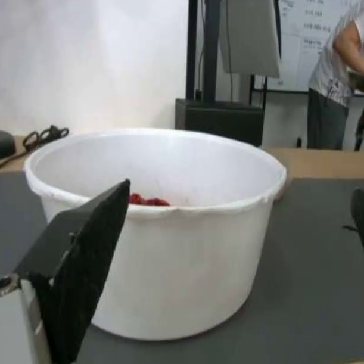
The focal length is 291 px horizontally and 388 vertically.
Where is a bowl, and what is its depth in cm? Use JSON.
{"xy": [170, 234], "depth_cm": 18.1}
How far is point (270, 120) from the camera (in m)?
3.19
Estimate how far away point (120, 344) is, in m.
0.22
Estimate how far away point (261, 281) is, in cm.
30.1
